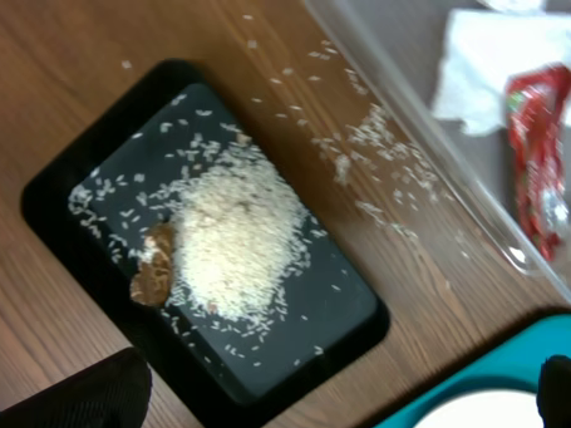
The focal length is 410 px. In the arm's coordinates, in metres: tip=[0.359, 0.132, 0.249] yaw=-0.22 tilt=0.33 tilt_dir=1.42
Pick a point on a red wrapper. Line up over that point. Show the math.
Red wrapper: pixel (538, 89)
Spot straight below the gripper: (352, 227)
Error right in the image ≈ 0.133 m
Error up in the image ≈ 0.108 m
Image right, in the arm's axes = (cos(yaw), sin(yaw)) = (cos(-0.22), sin(-0.22)) = (0.976, -0.218)
Image up, in the arm's axes = (-sin(yaw), cos(yaw)) = (0.218, 0.976)
Move = error right × image right + error up × image up = 0.133 × (0.976, -0.218) + 0.108 × (0.218, 0.976) = (0.153, 0.076) m
Target = tip + move = (0.359, 0.132) + (0.153, 0.076) = (0.512, 0.208) m
Length of the move = √(0.153² + 0.076²) = 0.171 m
Lined up already (within 0.02 m)? 0.171 ≥ 0.02, so no
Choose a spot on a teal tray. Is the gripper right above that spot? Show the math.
Teal tray: pixel (569, 337)
Spot straight below the gripper: (352, 227)
Error right in the image ≈ 0.190 m
Error up in the image ≈ -0.092 m
Image right, in the arm's axes = (cos(yaw), sin(yaw)) = (cos(-0.22), sin(-0.22)) = (0.976, -0.218)
Image up, in the arm's axes = (-sin(yaw), cos(yaw)) = (0.218, 0.976)
Move = error right × image right + error up × image up = 0.190 × (0.976, -0.218) + (-0.092) × (0.218, 0.976) = (0.165, -0.131) m
Target = tip + move = (0.359, 0.132) + (0.165, -0.131) = (0.524, 0.001) m
Length of the move = √(0.165² + (-0.131)²) = 0.211 m
Lined up (within 0.02 m)? 0.211 ≥ 0.02, so no
